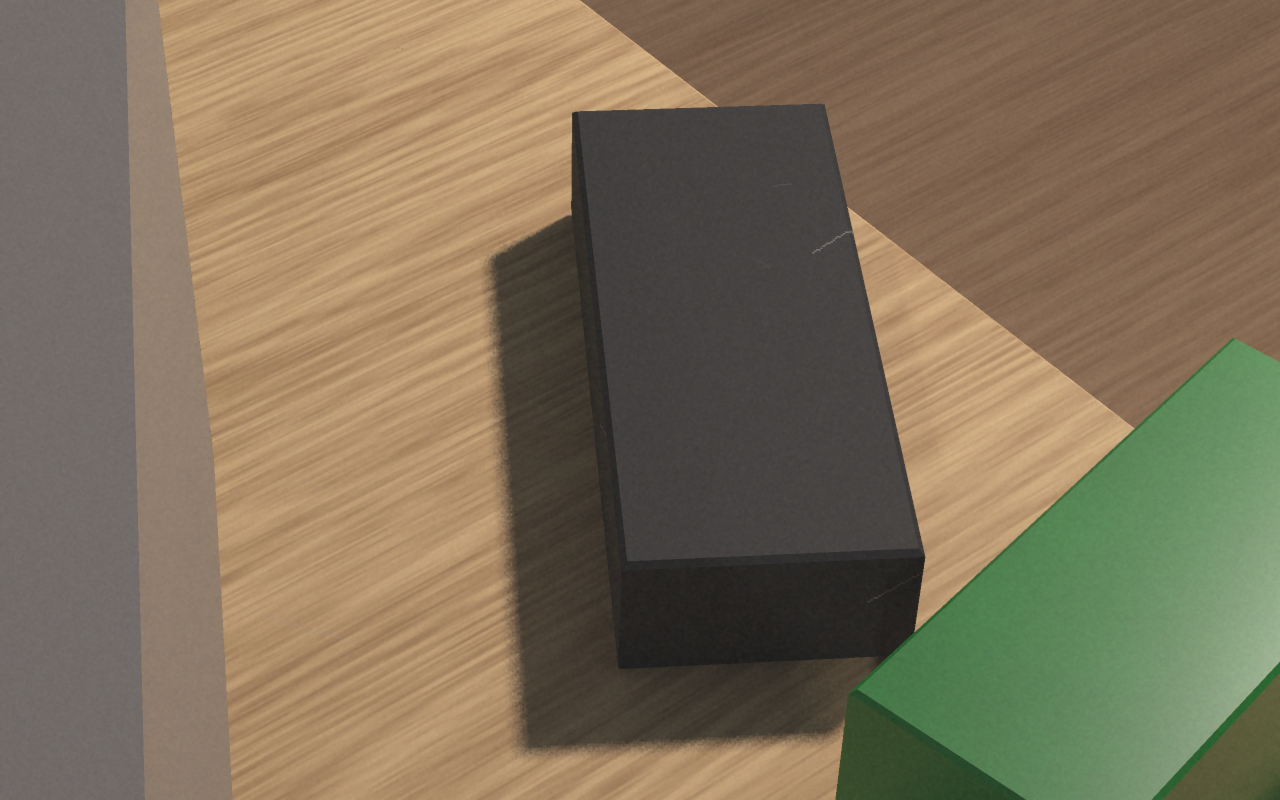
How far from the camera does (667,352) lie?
0.353 meters

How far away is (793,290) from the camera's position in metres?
0.363

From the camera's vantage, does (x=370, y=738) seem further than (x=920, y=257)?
No

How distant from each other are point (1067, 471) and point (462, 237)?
10.0cm

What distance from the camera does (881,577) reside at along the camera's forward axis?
0.330 m

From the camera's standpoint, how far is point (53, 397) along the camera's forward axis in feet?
0.656

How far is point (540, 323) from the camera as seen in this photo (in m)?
0.387

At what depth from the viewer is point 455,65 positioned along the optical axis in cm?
43.3

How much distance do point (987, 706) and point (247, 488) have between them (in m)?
0.121

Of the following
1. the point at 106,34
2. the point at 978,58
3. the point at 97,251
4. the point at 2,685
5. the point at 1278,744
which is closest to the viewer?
the point at 2,685

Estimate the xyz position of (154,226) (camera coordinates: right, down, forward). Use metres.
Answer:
(-0.047, -0.017, 0.255)

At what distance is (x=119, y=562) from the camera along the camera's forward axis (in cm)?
18.8

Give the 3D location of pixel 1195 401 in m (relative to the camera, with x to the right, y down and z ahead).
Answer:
(0.068, 0.000, 0.322)

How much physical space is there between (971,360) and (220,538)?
0.112 m

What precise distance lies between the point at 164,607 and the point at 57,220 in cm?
3.3

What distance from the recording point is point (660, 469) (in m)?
0.337

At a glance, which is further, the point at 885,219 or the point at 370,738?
the point at 885,219
